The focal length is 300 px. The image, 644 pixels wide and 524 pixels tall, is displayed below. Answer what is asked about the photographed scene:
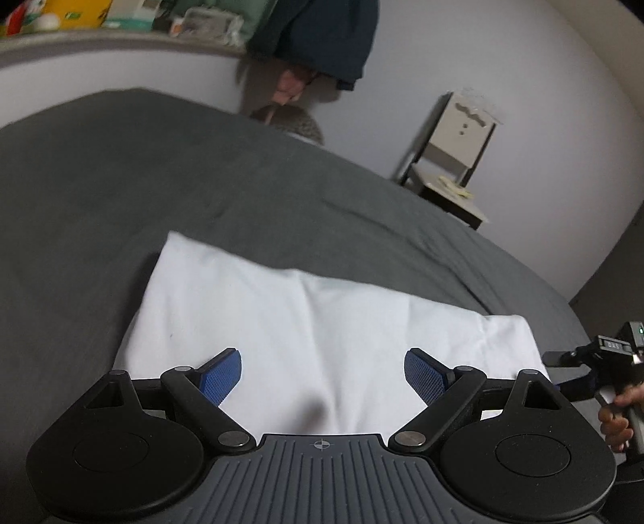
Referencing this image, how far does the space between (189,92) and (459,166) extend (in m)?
1.802

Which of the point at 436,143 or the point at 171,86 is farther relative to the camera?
the point at 436,143

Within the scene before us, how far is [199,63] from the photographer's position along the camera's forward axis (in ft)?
3.106

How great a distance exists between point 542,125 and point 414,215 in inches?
83.75

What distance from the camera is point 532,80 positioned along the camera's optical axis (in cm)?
145.5

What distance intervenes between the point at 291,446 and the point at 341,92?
215.6 centimetres

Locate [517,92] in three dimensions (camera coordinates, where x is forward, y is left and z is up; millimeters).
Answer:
(1551, -1444, 1385)

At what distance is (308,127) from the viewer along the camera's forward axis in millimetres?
1901

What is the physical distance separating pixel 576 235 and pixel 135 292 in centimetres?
326.6

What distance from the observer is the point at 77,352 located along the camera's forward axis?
0.536 ft

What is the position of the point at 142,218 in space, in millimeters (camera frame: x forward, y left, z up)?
(287, 195, 69)

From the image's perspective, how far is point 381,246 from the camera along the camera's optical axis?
0.444 meters

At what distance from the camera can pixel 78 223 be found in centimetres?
23.6

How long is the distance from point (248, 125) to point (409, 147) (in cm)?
165.4

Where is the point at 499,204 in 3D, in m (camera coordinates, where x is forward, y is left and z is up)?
(2.095, -1.446, 0.620)

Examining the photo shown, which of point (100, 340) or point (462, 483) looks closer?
point (462, 483)

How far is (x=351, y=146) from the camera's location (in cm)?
200.4

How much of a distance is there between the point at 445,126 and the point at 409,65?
19.29 inches

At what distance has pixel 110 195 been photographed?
28.4cm

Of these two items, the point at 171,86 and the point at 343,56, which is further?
the point at 343,56

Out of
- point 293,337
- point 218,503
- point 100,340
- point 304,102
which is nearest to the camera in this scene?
point 218,503

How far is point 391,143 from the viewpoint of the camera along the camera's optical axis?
196.0cm

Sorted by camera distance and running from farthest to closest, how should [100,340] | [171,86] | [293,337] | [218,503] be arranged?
[171,86] → [293,337] → [100,340] → [218,503]
